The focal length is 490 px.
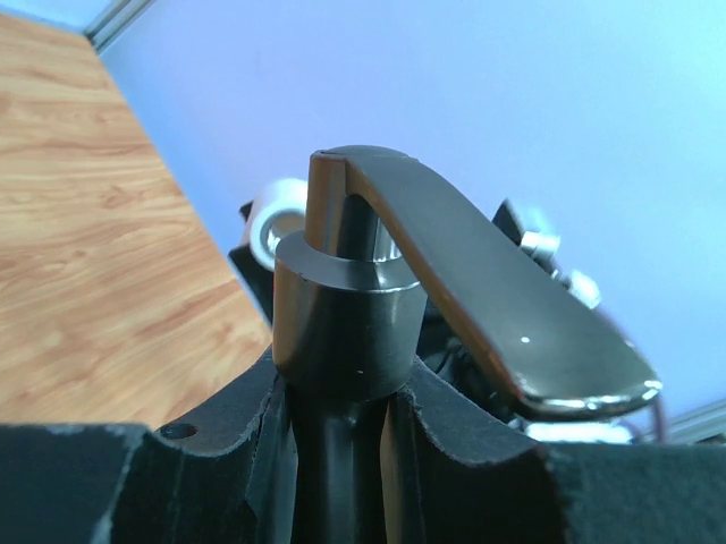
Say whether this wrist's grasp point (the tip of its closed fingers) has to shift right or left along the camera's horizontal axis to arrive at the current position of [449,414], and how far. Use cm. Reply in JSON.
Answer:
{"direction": "right", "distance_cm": 2.2}

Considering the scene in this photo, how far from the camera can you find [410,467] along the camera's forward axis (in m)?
0.08

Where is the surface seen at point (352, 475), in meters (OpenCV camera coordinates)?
(-0.002, 0.040, 0.096)

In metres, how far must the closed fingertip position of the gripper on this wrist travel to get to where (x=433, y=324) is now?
0.12

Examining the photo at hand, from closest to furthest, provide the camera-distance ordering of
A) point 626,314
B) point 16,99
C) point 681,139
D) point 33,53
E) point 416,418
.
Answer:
1. point 416,418
2. point 16,99
3. point 33,53
4. point 681,139
5. point 626,314

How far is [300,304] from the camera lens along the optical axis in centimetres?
9.2

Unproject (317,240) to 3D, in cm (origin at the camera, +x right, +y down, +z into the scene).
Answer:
(-0.9, -0.6, 9.4)

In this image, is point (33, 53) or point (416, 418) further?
point (33, 53)

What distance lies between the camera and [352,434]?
0.10 metres

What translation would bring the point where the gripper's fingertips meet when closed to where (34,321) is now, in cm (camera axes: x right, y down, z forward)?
(-30.0, 2.7, 29.3)

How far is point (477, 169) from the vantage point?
2.404 ft

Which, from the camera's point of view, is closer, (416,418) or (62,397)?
(416,418)

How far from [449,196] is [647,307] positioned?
772mm

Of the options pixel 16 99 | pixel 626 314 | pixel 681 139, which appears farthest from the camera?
pixel 626 314

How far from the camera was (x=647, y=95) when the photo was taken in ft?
2.19

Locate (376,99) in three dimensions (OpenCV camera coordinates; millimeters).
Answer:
(19, -260, 739)

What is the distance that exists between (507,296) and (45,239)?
0.56 m

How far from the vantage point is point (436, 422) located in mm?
81

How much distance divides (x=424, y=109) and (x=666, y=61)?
0.32 meters

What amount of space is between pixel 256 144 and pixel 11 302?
0.46m

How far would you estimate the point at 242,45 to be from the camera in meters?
0.76

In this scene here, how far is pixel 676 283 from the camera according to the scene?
0.72 metres

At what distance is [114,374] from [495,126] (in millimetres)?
589

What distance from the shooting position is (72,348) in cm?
46.2

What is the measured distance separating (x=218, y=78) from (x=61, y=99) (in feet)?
0.78

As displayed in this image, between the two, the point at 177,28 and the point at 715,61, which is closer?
the point at 715,61

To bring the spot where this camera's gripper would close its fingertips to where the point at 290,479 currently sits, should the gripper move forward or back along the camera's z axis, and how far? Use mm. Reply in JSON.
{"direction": "back", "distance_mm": 50}
